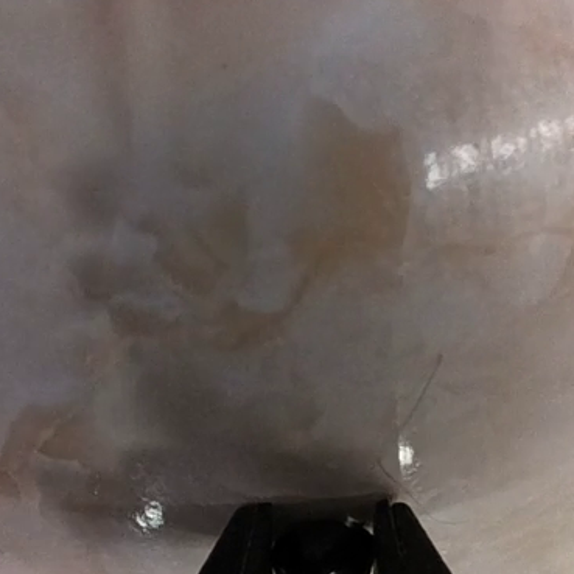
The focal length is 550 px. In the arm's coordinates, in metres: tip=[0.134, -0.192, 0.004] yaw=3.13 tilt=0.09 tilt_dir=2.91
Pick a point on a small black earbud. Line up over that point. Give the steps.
Small black earbud: at (329, 557)
Spot straight below the gripper: (321, 526)
Error right in the image ≈ 0.001 m
Error up in the image ≈ 0.002 m
Image right, in the arm's axes = (cos(yaw), sin(yaw)) = (cos(3.13), sin(3.13)) = (-1.000, 0.012)
Image up, in the arm's axes = (-sin(yaw), cos(yaw)) = (-0.012, -1.000)
Move = error right · image right + error up · image up = 0.001 · (-1.000, 0.012) + 0.002 · (-0.012, -1.000) = (-0.001, -0.002) m
Goal = tip + move = (0.134, -0.192) + (-0.001, -0.002) = (0.133, -0.194) m
Length of the move = √((-0.001)² + (-0.002)²) = 0.002 m
Lined up already (within 0.02 m)? 0.002 < 0.02, so yes
